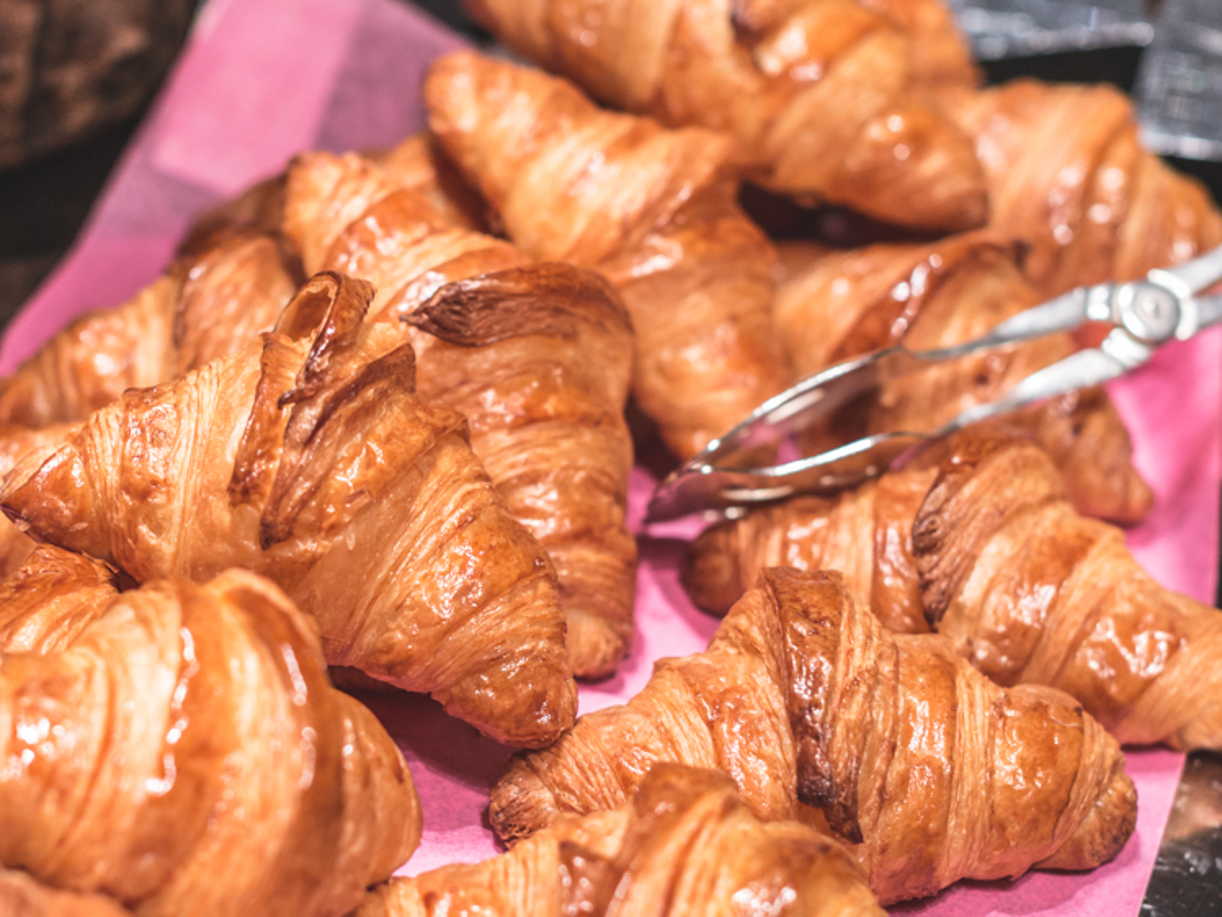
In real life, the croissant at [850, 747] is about 0.119 m long.
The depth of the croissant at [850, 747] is 0.449 m.
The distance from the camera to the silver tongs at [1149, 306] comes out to 0.548 m.
